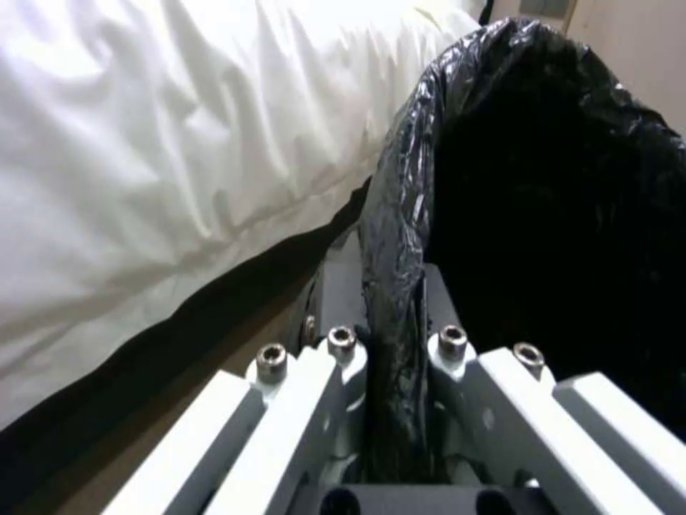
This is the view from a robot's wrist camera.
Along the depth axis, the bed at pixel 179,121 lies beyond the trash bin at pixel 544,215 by 8 centimeters.
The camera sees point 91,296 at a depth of 26 centimeters.
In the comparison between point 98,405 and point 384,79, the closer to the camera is point 98,405.
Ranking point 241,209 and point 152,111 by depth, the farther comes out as point 241,209.
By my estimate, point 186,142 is 29 centimeters from the camera.
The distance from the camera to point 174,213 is 30 centimeters.
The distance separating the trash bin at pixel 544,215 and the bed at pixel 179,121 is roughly 27 centimeters.
